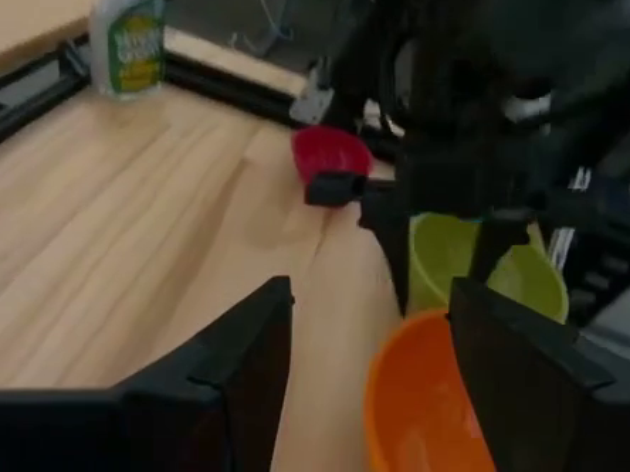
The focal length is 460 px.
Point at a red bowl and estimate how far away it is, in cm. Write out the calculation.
Pixel: (329, 150)
Opposite edges: (293, 157), (365, 147)
Span in pixels = sqrt((365 - 293)^2 + (157 - 147)^2) = 73 px
Real span ≈ 10.7 cm
Distance = focal length * real span / span in pixels = 460 * 10.7 / 73 = 67.4 cm
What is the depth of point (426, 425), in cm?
42.7
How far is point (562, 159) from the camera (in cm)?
72.2
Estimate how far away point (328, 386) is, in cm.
43.6
